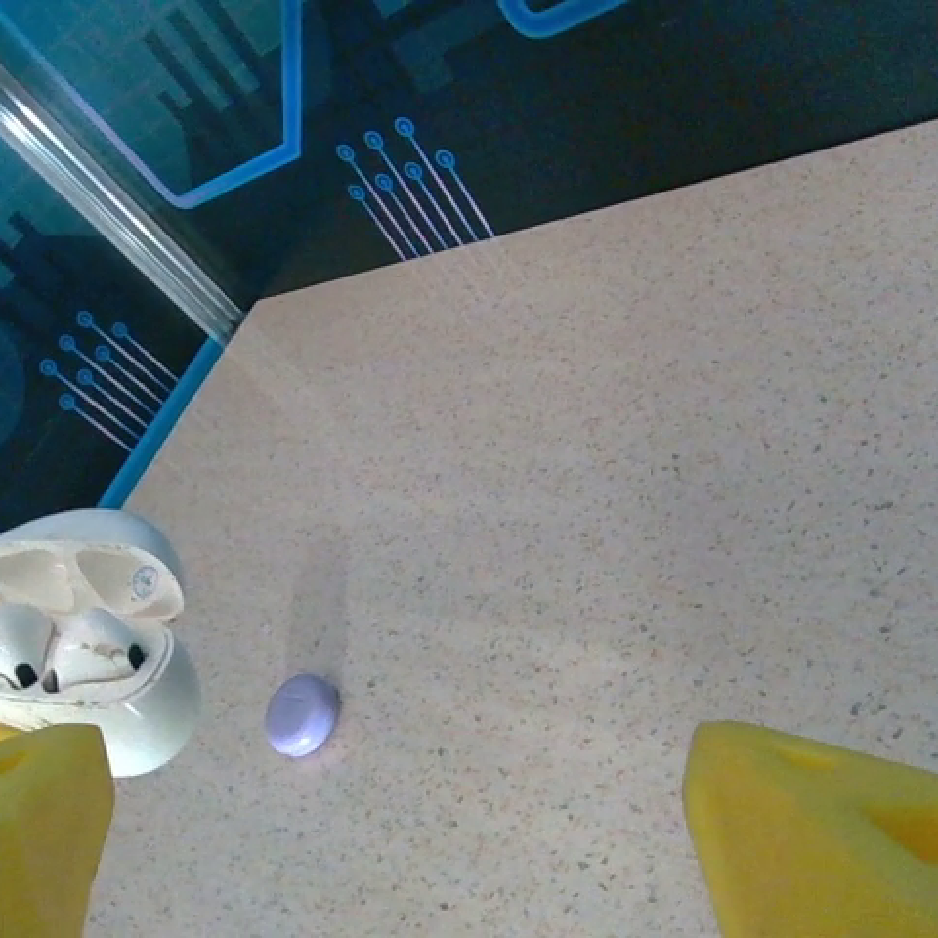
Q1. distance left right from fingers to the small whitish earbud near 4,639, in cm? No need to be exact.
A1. Maybe 7 centimetres left.

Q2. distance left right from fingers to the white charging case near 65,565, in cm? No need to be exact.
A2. Maybe 6 centimetres left.

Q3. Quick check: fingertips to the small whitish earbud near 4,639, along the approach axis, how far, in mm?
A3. That'd be 45 millimetres.

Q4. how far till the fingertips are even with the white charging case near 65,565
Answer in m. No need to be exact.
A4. Close to 0.06 metres.

